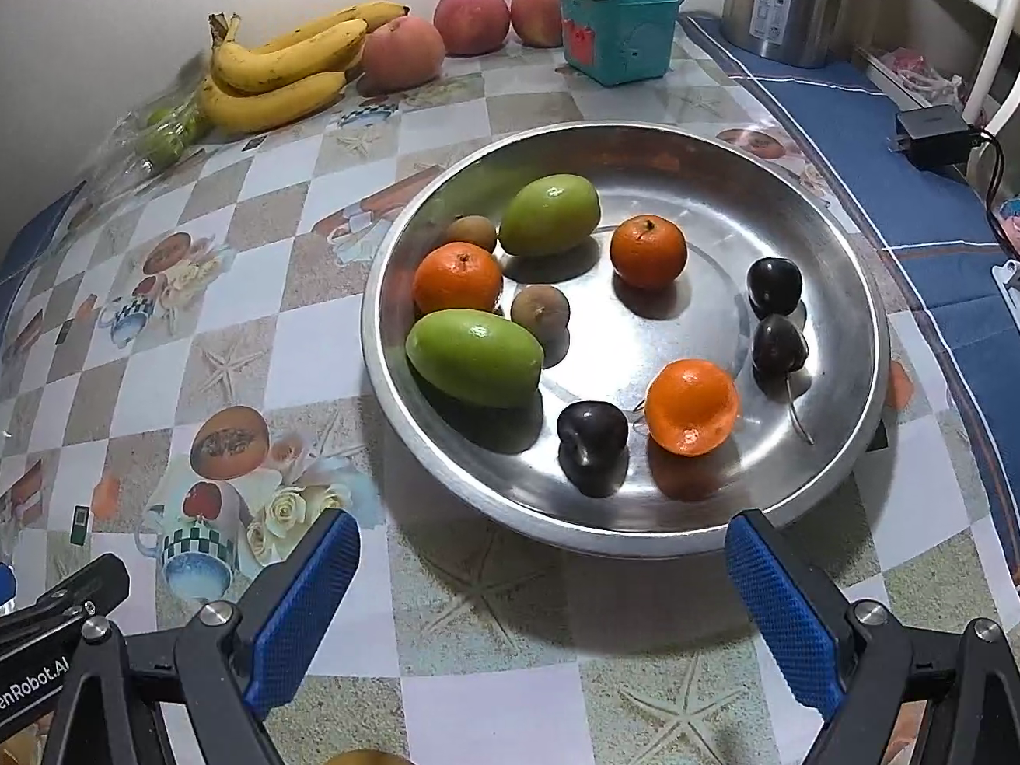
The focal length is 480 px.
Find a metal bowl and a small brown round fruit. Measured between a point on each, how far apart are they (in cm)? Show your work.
Metal bowl: pixel (737, 214), depth ≈ 24.4 cm
Small brown round fruit: pixel (539, 309), depth ≈ 19.9 cm
Difference across the image ≈ 13.1 cm
Depth difference = 24.4 - 19.9 = 4.5 cm
Distance = sqrt(difference across the image^2 + depth difference^2) = sqrt(13.1^2 + 4.5^2) = 13.9 cm
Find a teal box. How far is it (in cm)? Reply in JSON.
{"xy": [616, 39], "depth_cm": 29.1}
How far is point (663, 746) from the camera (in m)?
0.13
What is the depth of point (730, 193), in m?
0.24
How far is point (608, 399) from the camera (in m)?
0.20
